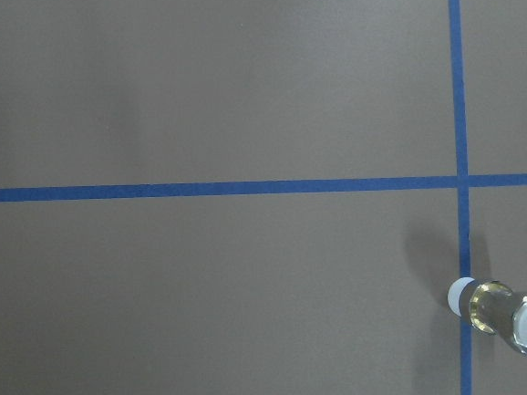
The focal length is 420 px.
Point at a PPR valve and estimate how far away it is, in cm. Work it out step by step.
Location: (487, 304)
Edges: (482, 331), (507, 286)
Size in the image = √((507 - 482)² + (331 - 286)²) = 51 px
True size ≈ 3.9 cm
Depth = focal length · true size / size in the image = 420 · 3.9 / 51 = 32.1 cm
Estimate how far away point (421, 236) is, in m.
0.349
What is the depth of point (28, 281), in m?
0.319
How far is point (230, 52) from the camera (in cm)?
33.3
